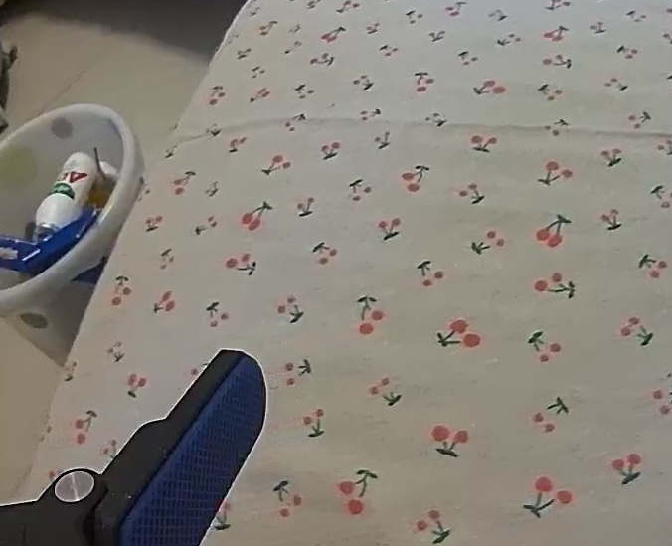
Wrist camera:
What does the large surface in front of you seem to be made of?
It seems to be made of fabric.

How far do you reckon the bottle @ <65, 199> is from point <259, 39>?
Around 19.5 cm, point to point.

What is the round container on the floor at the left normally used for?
Holding trash or small items

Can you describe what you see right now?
A pale cloth printed with small red cherries and green leaves fills most of the view, with a black and blue gripper finger at the lower left and a white bin holding a few items on the floor behind it.

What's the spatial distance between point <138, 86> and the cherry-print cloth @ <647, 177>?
About 96.2 cm apart.

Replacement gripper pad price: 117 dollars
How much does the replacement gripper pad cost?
The replacement gripper pad costs 117 dollars.

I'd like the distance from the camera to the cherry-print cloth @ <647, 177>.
I'd say 26.3 cm.

